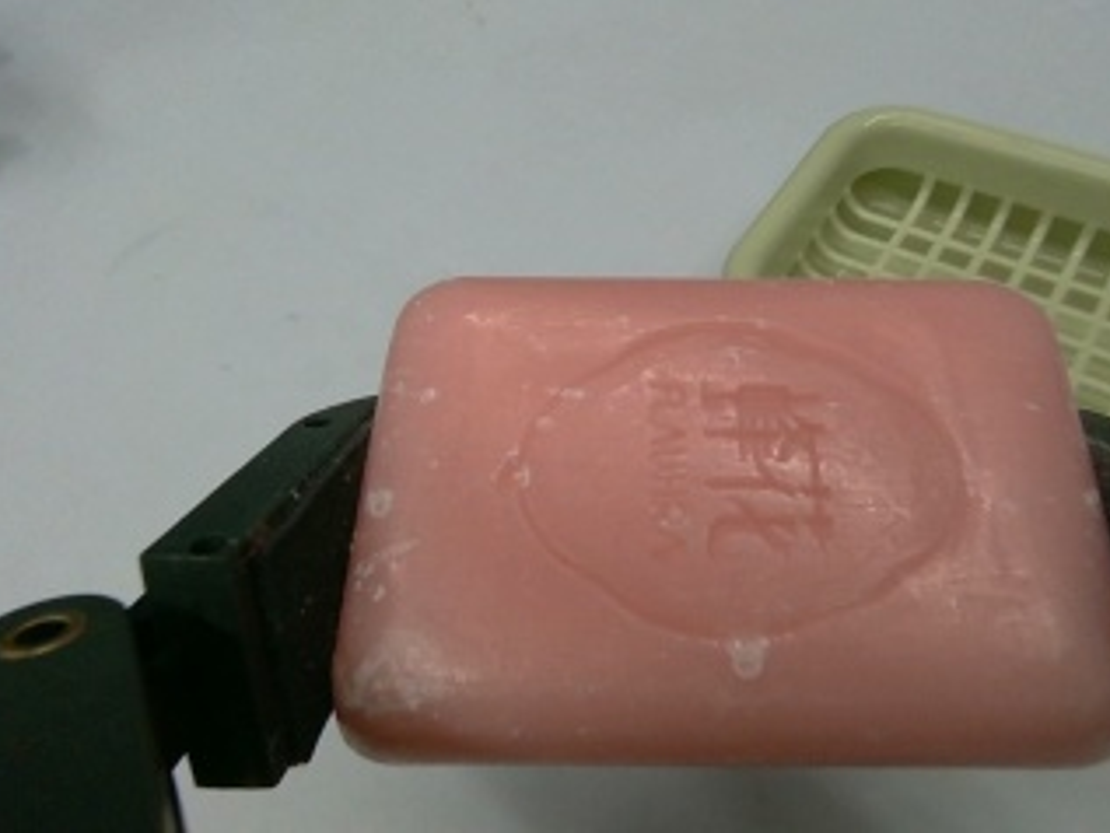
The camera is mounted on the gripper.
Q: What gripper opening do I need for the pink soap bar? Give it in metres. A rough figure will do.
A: 0.05 meters
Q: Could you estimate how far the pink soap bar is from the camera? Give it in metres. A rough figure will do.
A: 0.07 meters
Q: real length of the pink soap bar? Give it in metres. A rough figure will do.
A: 0.07 meters
